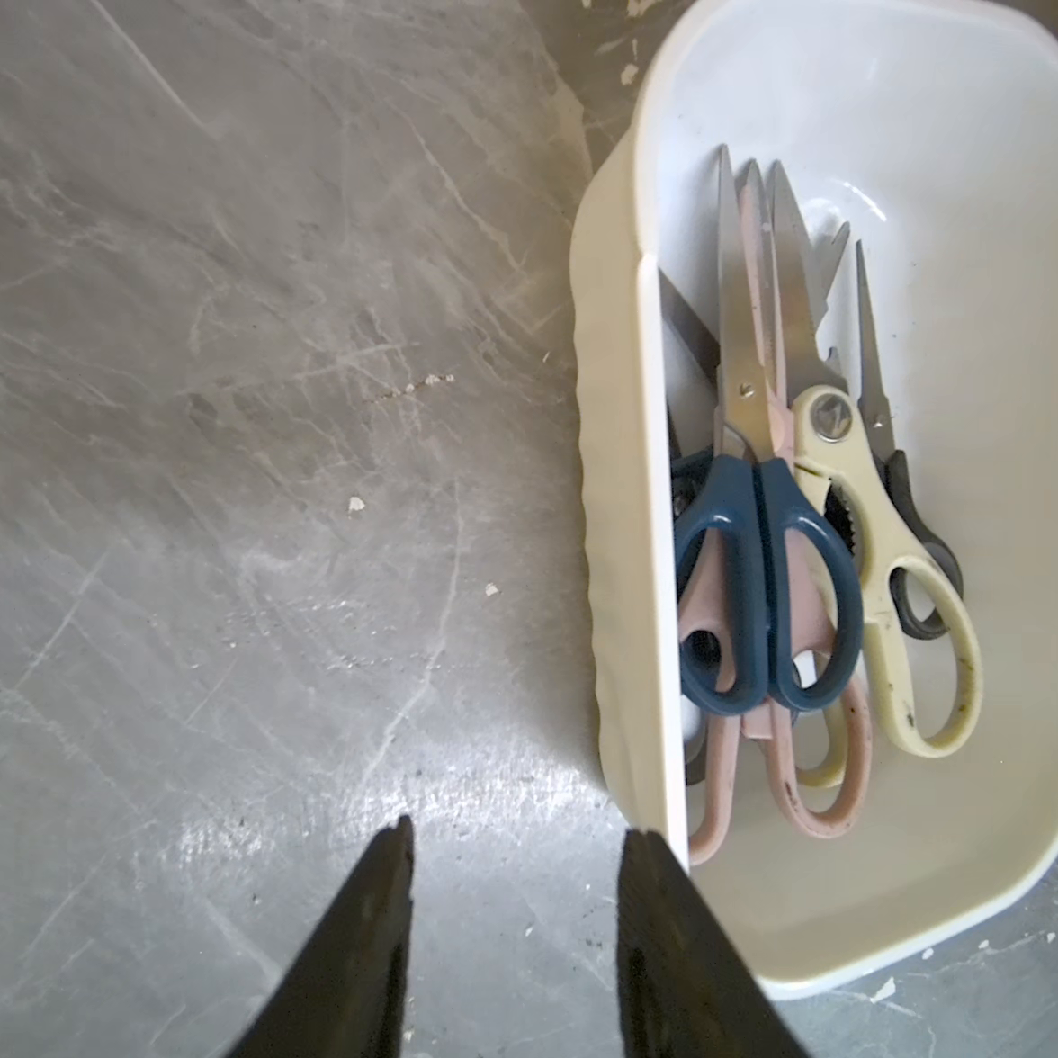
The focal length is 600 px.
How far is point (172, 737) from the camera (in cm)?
16.8
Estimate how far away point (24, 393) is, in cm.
15.2
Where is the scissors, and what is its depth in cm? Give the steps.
Position in the image: (747, 507)
Endpoints: (747, 169), (775, 701)
Size in pixels = sqrt((775 - 747)^2 + (701 - 169)^2) = 533 px
True size: about 16.0 cm
Distance from the camera = focal length * true size / size in pixels = 600 * 16.0 / 533 = 18.0 cm
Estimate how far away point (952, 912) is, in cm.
17.8
